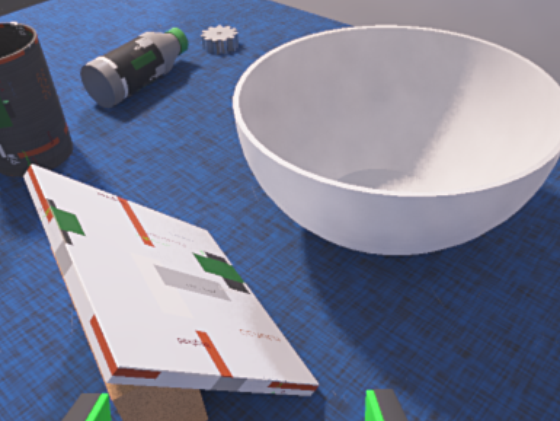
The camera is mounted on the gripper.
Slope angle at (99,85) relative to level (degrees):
90
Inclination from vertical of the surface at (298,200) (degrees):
10
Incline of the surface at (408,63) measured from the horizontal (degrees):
77
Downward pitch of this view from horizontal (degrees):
41
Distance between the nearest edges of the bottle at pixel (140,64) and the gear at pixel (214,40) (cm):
3.0
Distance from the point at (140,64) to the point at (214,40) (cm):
12.4
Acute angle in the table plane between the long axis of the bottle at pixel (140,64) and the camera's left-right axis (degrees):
57
